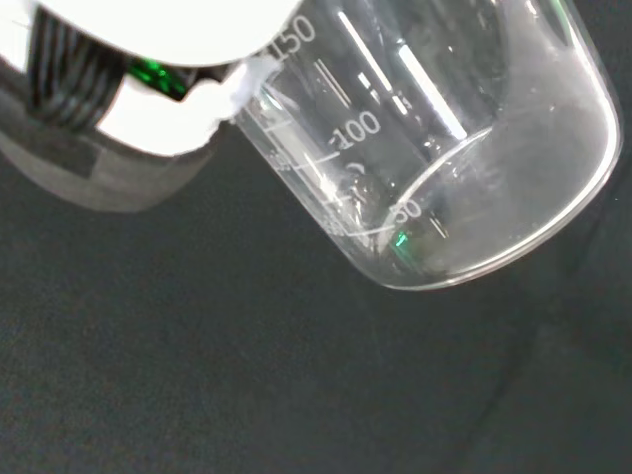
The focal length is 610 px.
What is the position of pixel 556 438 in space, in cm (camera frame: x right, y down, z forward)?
(13.8, 11.6, 35.3)

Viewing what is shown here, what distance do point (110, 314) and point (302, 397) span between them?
94 millimetres

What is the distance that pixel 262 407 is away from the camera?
0.896 feet

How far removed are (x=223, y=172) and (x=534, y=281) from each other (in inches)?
7.19

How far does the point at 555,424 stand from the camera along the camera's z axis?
1.152 ft

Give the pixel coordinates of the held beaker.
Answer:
[447, 157]

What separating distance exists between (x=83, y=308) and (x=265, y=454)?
0.343ft

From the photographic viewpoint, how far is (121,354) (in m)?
0.246

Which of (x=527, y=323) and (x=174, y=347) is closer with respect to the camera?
(x=174, y=347)

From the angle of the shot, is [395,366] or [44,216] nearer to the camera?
[44,216]

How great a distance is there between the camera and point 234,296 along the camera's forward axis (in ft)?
0.859

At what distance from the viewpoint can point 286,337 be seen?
0.895 ft

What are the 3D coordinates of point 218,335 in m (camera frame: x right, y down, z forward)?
(-0.041, 0.042, 0.260)

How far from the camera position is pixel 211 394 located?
263 mm

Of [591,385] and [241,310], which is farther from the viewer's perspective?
[591,385]

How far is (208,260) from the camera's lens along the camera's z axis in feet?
0.841

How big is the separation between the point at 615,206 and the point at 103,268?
0.285m

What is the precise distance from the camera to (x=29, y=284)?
0.230 m
